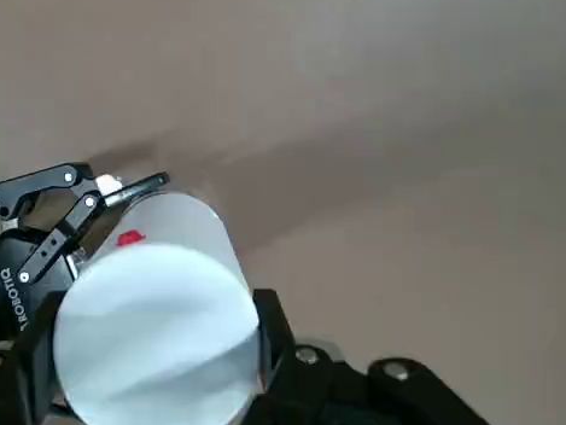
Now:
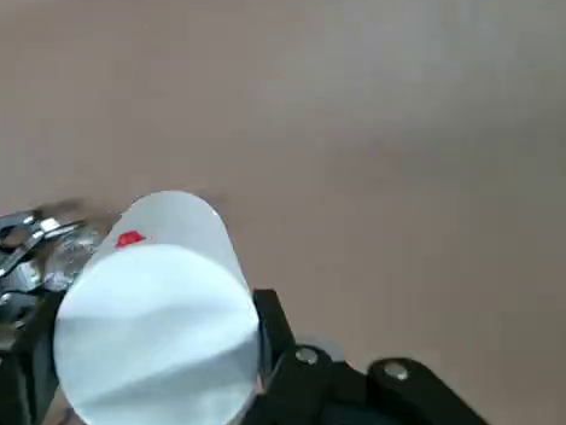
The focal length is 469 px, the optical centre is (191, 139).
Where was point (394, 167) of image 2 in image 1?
out of view
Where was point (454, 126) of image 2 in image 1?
out of view
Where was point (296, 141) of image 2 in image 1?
[466, 14]
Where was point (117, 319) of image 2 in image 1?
moved
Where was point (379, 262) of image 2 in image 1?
out of view
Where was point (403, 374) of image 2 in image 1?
on the gripper
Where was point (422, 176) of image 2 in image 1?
out of view
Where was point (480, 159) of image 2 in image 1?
out of view
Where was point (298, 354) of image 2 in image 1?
on the gripper
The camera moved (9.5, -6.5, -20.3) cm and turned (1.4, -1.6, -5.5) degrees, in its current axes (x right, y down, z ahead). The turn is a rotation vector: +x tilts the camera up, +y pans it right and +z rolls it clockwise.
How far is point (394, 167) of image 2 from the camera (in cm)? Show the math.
Match in image 1: out of view, so can't triangulate
Depth ≈ 52.7 cm
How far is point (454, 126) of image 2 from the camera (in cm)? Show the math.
Match in image 1: out of view, so can't triangulate
Depth ≈ 52.3 cm
